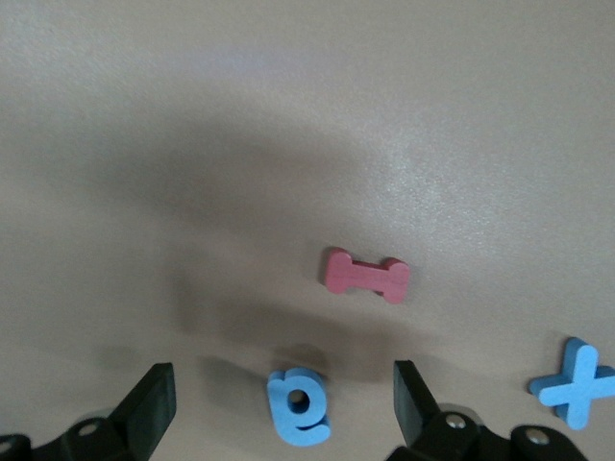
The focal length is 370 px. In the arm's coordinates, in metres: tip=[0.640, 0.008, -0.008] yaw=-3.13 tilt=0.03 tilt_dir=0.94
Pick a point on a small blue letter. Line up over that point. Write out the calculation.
Small blue letter: at (302, 422)
Going straight down, the gripper lands at: (285, 367)
Offset right in the picture: about 0.008 m
Offset up in the picture: about -0.021 m
Picture right, in the arm's axes = (cos(yaw), sin(yaw)) = (cos(-3.13), sin(-3.13)) = (-1.000, -0.012)
Picture up, in the arm's axes = (-sin(yaw), cos(yaw)) = (0.012, -1.000)
Move = offset right * picture right + offset up * picture up = 0.008 * (-1.000, -0.012) + (-0.021) * (0.012, -1.000) = (-0.008, 0.021) m
New position = tip + move = (0.640, 0.008) + (-0.008, 0.021) = (0.632, 0.029) m
Distance to move = sqrt((-0.008)^2 + 0.021^2) = 0.022 m
Lined up before the move (within 0.02 m)? 0.022 >= 0.02, so no
